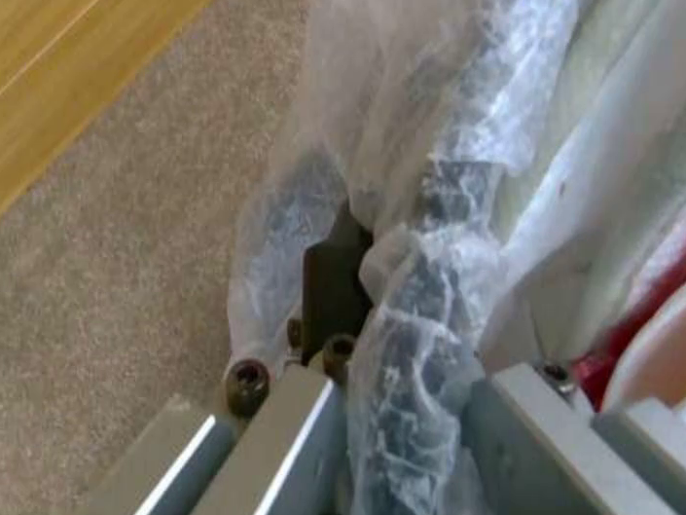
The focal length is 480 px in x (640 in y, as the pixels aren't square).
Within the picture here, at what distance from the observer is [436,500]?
9.2cm

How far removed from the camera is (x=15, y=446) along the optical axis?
358 millimetres

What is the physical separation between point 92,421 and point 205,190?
167 mm

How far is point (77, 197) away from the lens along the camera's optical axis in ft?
1.29

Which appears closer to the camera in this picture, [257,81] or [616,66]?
[616,66]

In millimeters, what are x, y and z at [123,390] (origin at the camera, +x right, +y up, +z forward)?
(-177, -80, 374)

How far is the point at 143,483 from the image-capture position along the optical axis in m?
0.07

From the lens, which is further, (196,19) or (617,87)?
(196,19)

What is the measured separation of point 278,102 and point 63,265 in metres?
0.21

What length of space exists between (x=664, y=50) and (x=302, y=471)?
0.11m

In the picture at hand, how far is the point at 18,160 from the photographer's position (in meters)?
0.37

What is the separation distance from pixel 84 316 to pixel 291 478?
366 mm

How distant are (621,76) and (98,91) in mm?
398

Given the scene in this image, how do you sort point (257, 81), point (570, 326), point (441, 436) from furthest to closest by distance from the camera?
point (257, 81)
point (570, 326)
point (441, 436)

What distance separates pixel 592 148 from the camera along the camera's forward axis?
12.5 centimetres

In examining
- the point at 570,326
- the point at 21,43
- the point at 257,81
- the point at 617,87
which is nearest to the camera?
the point at 617,87

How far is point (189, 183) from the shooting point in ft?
1.34

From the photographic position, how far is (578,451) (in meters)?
0.07

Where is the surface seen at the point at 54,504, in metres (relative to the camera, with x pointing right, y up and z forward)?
(-0.222, -0.143, 0.355)

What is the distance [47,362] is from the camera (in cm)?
37.1

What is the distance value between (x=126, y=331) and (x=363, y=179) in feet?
1.05

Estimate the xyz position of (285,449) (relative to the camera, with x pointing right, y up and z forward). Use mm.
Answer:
(-9, -24, 78)
